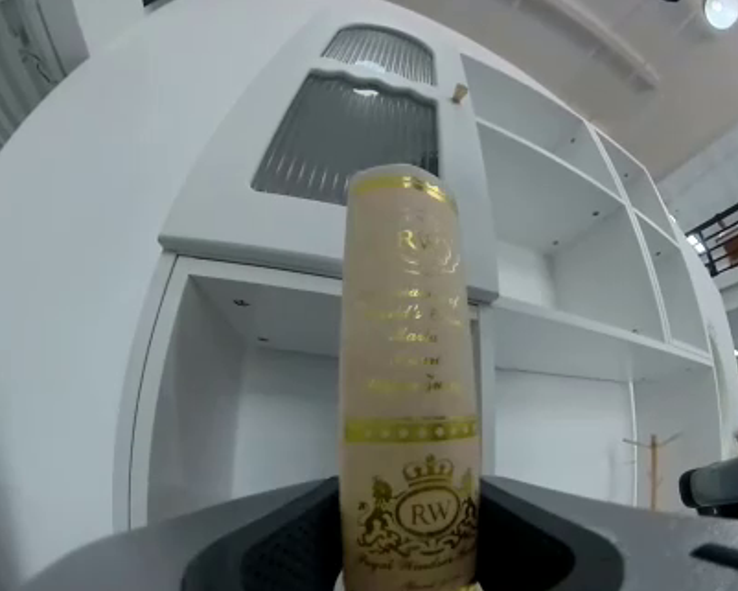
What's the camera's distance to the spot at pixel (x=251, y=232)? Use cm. 21.6
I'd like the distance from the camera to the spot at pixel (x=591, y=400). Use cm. 51.8
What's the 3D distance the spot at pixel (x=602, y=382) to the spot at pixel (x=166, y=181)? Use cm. 113.3
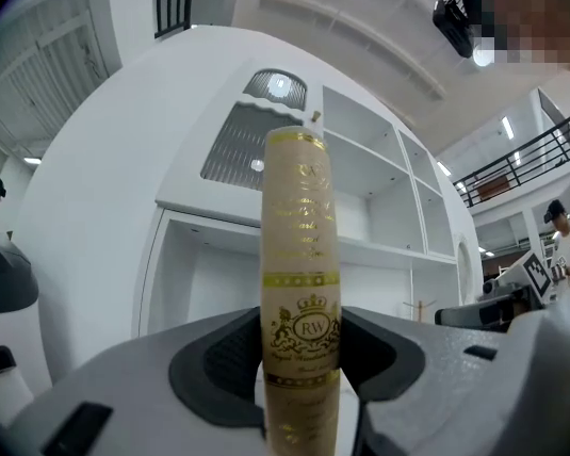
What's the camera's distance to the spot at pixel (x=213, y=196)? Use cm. 25.6
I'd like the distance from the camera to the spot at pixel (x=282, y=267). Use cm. 7.2
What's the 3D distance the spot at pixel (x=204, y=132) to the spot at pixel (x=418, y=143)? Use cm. 99.2
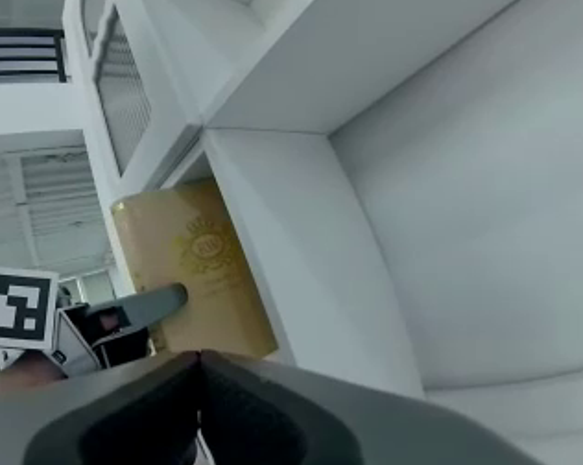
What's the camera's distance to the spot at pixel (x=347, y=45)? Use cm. 22.5
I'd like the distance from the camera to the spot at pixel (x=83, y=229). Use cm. 282.9
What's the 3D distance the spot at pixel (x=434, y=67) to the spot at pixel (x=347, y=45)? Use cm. 17.5
